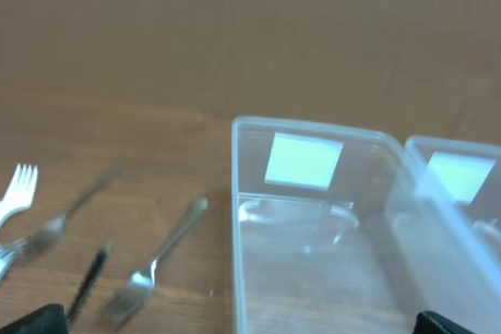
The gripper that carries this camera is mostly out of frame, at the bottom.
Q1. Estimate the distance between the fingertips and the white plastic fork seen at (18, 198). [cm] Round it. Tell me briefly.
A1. About 37 cm straight-line.

